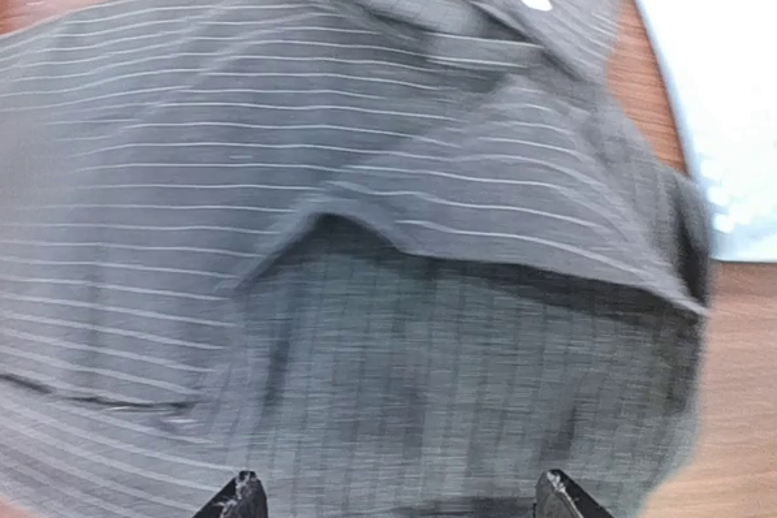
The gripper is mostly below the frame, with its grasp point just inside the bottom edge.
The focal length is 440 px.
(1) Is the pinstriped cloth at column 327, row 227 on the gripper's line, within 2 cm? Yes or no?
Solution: No
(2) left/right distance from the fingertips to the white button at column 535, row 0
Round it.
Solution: Right 8 cm
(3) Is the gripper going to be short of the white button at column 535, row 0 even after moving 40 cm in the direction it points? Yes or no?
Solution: No
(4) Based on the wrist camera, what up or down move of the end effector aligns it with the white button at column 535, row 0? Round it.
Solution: Up 14 cm
